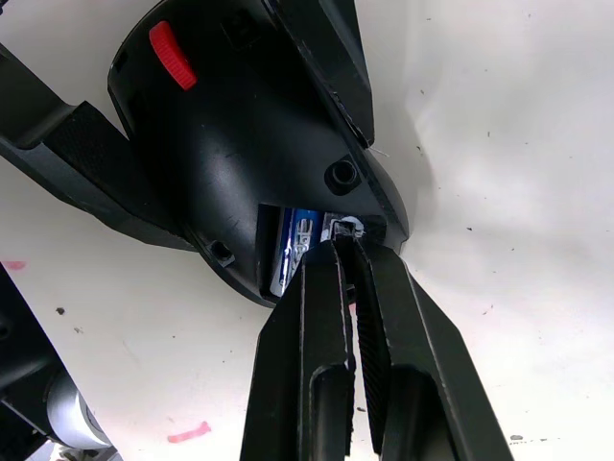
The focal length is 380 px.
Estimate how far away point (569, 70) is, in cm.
10.6
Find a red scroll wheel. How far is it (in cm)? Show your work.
Location: (174, 55)
Edges: (155, 26), (188, 88)
Span in the image = √((188 − 155)² + (88 − 26)²) = 70 px
Real span ≈ 1.8 cm
Distance from the camera = focal length × real span / span in the image = 380 × 1.8 / 70 = 9.8 cm
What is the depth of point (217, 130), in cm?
10.2
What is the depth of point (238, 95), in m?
0.098
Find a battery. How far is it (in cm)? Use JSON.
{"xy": [293, 244], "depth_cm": 11.2}
